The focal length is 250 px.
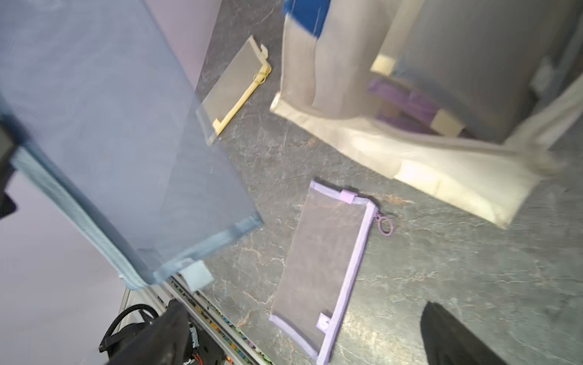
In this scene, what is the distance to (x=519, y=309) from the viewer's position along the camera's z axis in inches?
9.73

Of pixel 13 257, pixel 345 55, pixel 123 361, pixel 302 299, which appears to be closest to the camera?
pixel 123 361

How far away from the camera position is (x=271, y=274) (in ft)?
1.442

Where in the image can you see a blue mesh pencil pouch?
(99, 114)

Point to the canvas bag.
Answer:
[427,168]

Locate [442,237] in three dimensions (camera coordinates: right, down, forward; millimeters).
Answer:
(183, 61, 295)

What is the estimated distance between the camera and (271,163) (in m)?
0.474

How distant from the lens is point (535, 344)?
23.7 cm

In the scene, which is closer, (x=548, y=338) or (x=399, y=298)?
(x=548, y=338)

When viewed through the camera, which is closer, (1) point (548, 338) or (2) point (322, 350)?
(1) point (548, 338)

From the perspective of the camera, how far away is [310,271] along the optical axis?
394 millimetres

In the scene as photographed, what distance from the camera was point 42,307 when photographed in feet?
1.987

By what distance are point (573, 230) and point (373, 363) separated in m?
0.256

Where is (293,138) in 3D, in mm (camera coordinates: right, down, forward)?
(5, -75, 452)

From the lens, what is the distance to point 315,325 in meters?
0.376

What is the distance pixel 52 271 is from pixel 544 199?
89.2 cm

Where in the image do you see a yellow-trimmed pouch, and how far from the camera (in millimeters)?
(238,87), 556 millimeters

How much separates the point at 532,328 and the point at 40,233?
848mm

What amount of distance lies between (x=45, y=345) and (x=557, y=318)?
3.119 ft

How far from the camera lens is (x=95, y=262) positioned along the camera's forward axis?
2.141 feet
